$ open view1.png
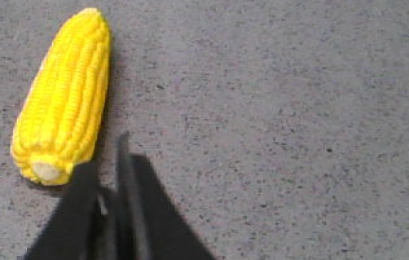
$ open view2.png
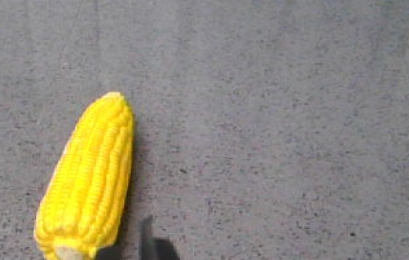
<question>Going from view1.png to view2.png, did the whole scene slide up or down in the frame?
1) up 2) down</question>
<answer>2</answer>
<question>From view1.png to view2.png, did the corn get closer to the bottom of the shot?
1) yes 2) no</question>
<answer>1</answer>
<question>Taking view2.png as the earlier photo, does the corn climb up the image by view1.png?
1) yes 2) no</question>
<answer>1</answer>
